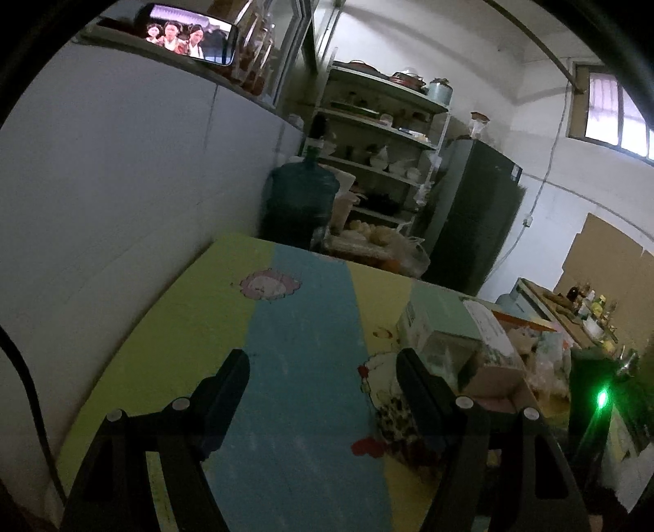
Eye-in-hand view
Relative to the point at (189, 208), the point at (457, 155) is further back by 52.4 inches.
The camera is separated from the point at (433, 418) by 2.8 inches.
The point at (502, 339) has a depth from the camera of 9.6 inches.
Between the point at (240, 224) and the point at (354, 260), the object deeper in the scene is the point at (354, 260).
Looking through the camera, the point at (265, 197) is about 33.3 inches away.
